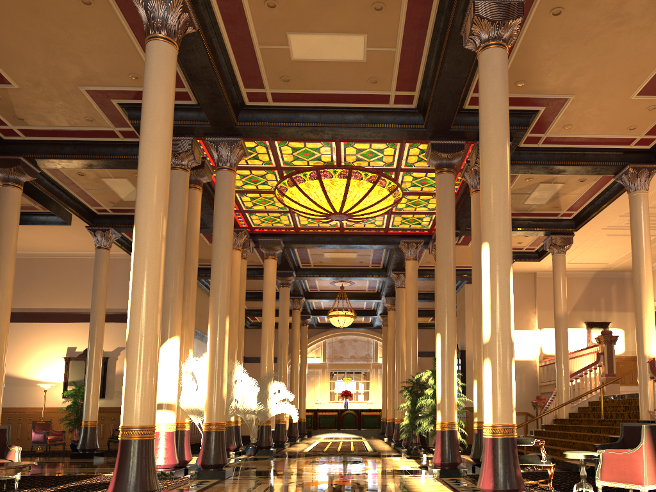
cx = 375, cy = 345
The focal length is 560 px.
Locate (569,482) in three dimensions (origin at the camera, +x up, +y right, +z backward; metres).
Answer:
(-2.11, 3.08, -8.58)

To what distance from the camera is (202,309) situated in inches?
874

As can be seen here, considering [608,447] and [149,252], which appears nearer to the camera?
[149,252]

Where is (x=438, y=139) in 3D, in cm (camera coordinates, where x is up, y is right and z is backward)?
(365, 113, -987)

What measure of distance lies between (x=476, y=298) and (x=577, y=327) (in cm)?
1137

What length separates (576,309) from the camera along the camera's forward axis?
2059 cm

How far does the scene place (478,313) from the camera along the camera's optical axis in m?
10.5

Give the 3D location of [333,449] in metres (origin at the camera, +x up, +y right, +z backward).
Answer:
(-3.22, -1.14, -17.24)

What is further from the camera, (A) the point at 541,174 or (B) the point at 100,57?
(A) the point at 541,174

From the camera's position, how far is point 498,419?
6.03 meters

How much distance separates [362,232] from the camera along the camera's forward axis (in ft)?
51.6

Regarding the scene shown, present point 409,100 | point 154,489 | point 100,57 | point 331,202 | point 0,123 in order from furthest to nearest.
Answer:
point 331,202
point 0,123
point 409,100
point 100,57
point 154,489

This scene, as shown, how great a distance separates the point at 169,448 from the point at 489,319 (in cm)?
587

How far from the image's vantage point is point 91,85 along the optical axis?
8.78 m

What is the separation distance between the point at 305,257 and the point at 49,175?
26.1 ft

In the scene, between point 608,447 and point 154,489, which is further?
point 608,447

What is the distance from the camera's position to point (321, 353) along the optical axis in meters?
31.4

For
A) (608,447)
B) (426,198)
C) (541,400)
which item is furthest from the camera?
(541,400)

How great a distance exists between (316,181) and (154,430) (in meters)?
7.28

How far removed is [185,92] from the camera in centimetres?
898

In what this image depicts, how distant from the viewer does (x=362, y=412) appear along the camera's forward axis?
92.3ft

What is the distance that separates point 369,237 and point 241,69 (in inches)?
310

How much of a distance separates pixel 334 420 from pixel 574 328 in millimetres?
12838
